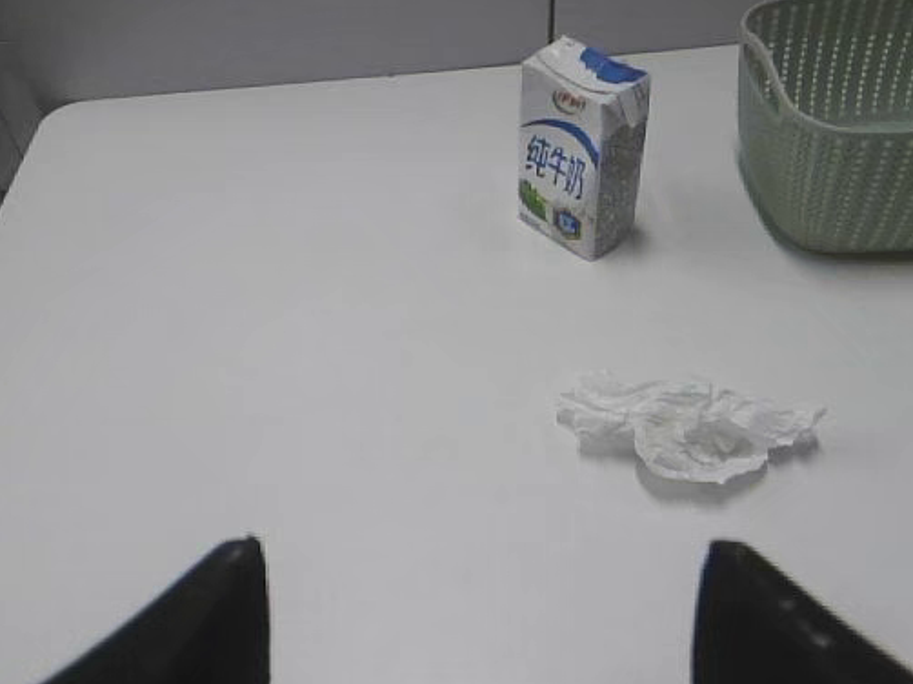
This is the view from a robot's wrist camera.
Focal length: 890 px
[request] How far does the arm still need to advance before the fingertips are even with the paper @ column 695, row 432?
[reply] 28.5 centimeters
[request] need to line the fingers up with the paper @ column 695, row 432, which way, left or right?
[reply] Right
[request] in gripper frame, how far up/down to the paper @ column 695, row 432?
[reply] Down 10.3 centimeters
